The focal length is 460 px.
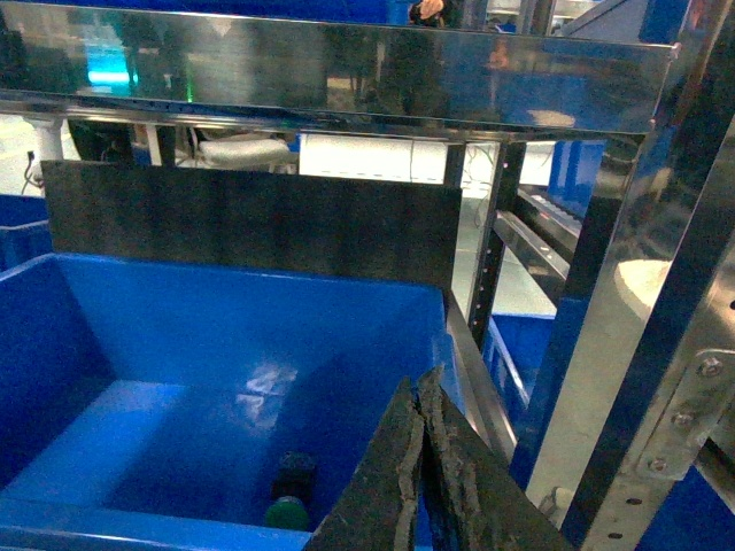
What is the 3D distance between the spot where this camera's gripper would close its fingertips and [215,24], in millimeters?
184

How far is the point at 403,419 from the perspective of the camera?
0.082 meters

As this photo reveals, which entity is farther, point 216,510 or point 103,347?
point 103,347

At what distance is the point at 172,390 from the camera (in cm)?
57.5

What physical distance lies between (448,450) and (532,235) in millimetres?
724

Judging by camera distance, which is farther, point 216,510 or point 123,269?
point 123,269

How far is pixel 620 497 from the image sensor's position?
38.5 centimetres

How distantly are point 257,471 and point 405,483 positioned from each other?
0.450 meters

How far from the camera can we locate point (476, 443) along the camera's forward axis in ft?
0.254

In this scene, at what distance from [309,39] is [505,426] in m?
0.444

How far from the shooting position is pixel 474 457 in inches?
2.91

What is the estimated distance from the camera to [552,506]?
33.2cm

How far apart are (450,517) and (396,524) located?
11 millimetres

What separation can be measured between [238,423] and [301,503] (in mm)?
163

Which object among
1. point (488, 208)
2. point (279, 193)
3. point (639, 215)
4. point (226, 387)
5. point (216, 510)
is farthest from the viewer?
point (488, 208)

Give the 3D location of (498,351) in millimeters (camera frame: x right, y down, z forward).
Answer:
(279, 157, 1033)

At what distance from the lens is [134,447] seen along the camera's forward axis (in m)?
0.490

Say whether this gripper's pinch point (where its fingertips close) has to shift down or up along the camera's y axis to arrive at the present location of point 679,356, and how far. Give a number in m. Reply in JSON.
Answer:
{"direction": "down", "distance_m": 0.029}

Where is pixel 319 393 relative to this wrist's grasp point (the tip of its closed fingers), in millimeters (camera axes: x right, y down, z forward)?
(-78, 115, 471)

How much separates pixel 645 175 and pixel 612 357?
0.109 m

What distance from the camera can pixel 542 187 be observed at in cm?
90.5

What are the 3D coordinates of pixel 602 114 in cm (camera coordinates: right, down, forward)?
(10.3, -7.6, 20.7)

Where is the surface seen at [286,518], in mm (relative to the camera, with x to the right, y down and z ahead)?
(-75, 201, 387)

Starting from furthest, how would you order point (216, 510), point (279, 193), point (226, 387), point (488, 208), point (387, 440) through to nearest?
point (488, 208) → point (226, 387) → point (279, 193) → point (216, 510) → point (387, 440)

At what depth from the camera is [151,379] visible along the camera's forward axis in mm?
587

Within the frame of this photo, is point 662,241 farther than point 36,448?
No

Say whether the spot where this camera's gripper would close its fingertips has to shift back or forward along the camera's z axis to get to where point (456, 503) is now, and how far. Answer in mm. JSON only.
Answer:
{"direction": "back", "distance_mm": 35}
